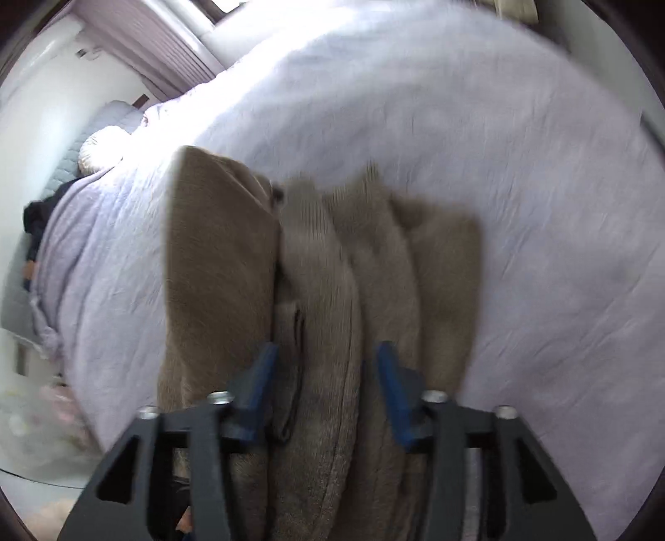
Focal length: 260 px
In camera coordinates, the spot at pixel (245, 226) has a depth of 147 mm.
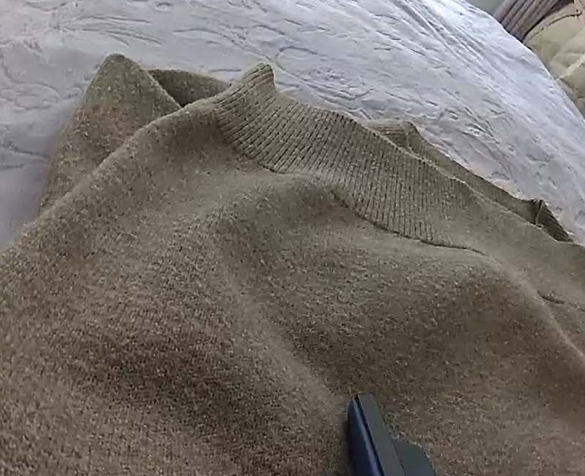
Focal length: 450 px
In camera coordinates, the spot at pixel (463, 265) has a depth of 171 mm.
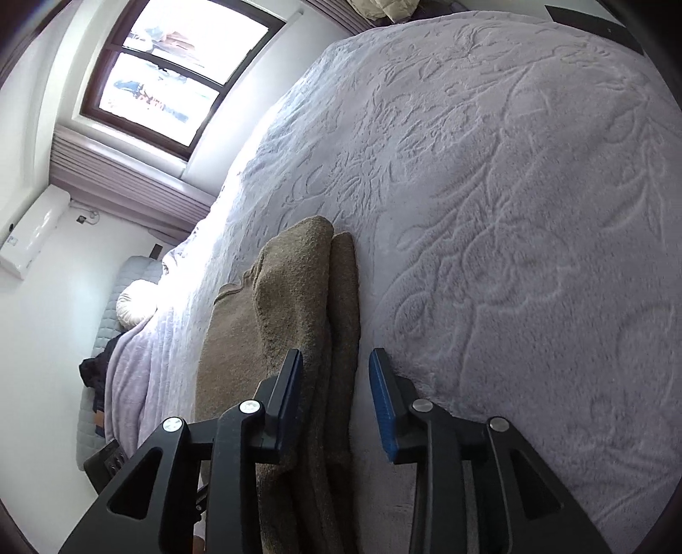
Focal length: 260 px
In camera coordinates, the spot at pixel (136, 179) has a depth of 1490 mm.
